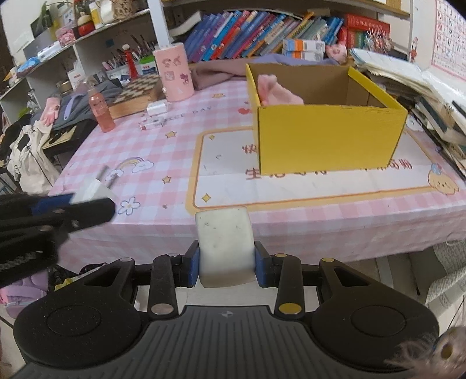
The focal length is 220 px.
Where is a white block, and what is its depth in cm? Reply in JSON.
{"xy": [223, 245], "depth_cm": 13.4}
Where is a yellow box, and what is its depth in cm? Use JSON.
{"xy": [329, 134], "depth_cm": 27.0}
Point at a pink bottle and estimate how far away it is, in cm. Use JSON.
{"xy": [100, 112], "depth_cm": 48.0}
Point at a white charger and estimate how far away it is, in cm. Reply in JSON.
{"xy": [98, 189], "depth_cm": 13.7}
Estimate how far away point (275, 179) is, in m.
0.328
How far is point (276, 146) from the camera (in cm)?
29.2
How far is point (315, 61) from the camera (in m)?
0.621
